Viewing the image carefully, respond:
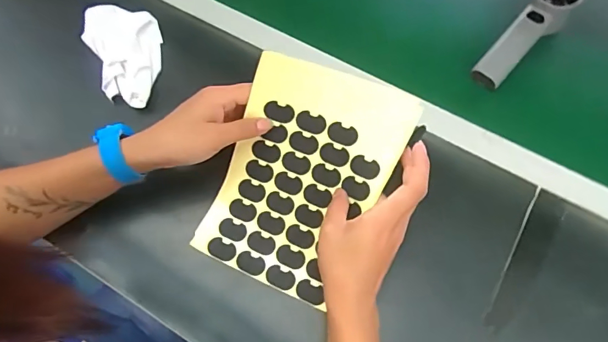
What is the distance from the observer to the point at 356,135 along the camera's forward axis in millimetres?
415

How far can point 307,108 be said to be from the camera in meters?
0.415

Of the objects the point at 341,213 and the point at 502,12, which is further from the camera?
the point at 502,12

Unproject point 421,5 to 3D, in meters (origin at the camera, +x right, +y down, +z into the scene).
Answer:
(0.154, -0.216, 0.567)

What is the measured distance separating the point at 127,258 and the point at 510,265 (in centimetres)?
37.8

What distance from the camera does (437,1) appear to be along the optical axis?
56.3cm

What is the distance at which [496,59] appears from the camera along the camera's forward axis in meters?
0.487

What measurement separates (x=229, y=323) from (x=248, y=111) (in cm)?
20.5

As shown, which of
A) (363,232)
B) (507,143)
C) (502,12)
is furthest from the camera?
(502,12)

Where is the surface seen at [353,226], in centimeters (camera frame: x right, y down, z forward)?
(4.2, 4.6, 36.4)

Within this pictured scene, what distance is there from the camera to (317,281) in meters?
0.417

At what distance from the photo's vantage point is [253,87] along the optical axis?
40.9cm

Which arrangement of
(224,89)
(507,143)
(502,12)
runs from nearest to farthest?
(224,89) < (507,143) < (502,12)

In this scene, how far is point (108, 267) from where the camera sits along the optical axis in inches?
16.90

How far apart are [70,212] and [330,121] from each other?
0.264 m

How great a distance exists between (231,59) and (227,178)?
0.161 metres

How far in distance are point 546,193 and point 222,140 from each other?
32.4 centimetres

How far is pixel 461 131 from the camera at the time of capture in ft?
1.512

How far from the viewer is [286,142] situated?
1.412 feet

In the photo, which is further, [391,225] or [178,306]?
[178,306]

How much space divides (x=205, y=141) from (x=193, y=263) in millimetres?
136

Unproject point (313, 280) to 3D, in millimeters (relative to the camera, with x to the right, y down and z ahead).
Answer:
(9, 106, 417)
